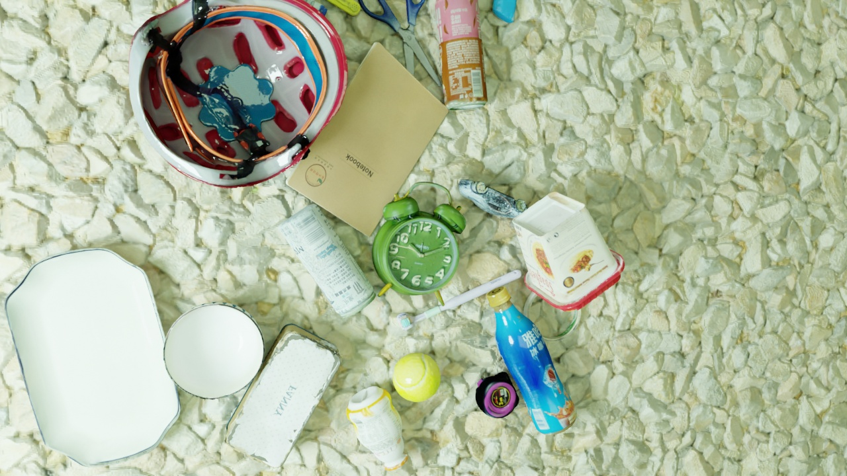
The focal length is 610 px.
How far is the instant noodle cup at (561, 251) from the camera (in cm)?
81.4
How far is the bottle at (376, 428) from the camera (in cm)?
81.3
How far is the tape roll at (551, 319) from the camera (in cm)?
88.5
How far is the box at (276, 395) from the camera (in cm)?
78.3
